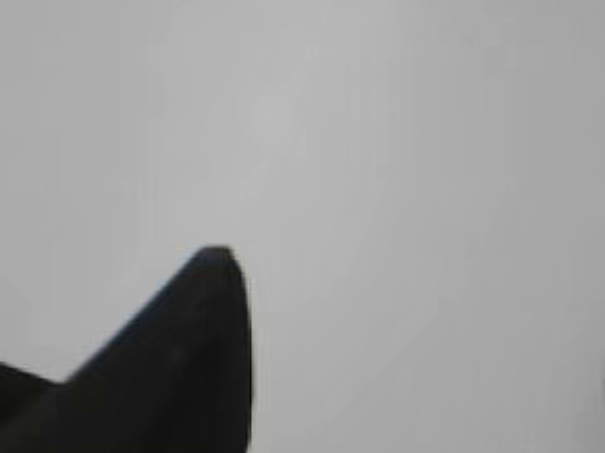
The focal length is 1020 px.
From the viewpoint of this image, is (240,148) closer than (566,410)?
No

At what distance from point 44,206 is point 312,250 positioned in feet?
0.334

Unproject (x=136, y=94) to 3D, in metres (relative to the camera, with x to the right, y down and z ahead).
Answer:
(-0.063, -0.051, 0.401)

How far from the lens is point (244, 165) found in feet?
1.272

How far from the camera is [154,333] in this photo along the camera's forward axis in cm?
10.0

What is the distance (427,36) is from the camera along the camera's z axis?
1.265ft

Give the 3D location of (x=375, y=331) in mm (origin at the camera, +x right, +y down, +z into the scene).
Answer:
(26, 37, 368)

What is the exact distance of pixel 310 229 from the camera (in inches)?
14.91

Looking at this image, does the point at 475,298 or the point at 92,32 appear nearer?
the point at 475,298

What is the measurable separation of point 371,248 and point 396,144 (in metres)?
0.040

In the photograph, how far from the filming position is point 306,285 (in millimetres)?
375

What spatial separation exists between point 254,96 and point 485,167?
9.2 cm

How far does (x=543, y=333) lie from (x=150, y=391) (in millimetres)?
285

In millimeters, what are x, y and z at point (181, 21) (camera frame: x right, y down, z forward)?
(-47, -80, 404)

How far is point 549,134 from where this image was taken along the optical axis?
370 mm

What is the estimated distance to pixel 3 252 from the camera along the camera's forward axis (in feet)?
1.305

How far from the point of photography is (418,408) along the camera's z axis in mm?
361

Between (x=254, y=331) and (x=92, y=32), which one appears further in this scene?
(x=92, y=32)

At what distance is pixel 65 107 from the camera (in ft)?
1.328

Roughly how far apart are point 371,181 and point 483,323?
6.6 cm

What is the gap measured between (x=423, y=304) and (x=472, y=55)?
0.096 meters
